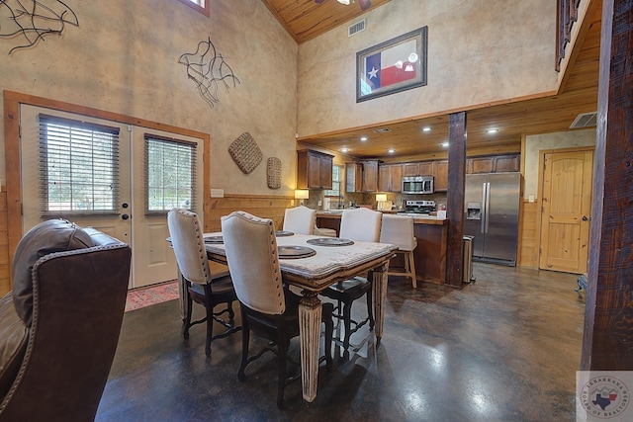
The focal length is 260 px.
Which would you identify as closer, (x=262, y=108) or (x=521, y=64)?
(x=521, y=64)

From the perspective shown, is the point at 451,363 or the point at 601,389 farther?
the point at 451,363

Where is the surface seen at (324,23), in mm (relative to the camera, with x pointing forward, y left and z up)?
(5004, -159, 3562)

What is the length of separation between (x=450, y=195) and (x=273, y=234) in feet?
10.5

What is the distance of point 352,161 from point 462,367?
19.4ft

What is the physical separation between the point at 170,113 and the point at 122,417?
3.46 metres

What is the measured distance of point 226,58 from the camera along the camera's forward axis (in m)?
4.26

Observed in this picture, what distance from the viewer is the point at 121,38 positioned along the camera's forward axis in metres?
3.18

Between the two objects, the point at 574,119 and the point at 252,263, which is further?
the point at 574,119

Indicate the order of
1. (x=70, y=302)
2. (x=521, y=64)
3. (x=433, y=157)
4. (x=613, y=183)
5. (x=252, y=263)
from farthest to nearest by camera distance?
(x=433, y=157) → (x=521, y=64) → (x=252, y=263) → (x=613, y=183) → (x=70, y=302)

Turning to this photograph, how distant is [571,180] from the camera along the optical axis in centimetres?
439

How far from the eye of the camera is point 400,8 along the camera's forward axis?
165 inches

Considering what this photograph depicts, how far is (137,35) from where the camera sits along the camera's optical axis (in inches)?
130

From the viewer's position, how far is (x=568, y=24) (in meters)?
2.40

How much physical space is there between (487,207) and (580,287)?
1984 mm

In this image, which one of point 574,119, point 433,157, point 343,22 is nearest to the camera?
point 574,119

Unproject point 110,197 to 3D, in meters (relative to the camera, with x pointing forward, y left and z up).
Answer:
(3.16, 2.47, 0.17)

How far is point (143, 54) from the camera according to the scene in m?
3.36

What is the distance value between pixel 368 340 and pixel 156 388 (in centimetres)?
152

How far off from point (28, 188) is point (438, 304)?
445cm

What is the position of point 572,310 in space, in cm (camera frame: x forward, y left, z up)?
(280, -272, -106)

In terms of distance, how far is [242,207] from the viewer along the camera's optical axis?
459 centimetres

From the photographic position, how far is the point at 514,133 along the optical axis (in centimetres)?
481
